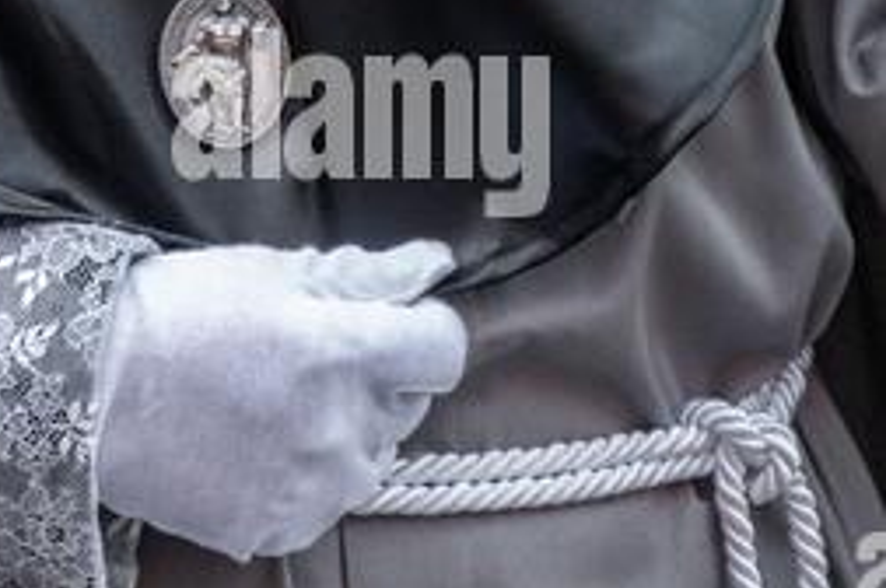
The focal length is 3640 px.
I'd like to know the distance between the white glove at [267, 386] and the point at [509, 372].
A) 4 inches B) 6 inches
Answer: A
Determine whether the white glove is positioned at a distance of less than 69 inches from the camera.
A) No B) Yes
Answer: B
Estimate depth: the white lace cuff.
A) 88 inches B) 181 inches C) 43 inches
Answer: C
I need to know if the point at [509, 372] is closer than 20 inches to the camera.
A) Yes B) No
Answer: B
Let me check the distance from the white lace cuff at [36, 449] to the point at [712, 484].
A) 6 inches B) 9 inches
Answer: B
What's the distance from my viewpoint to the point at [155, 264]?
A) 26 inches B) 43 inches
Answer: B
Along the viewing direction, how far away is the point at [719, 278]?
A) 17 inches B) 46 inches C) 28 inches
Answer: B
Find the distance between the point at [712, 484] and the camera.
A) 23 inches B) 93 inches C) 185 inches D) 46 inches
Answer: D
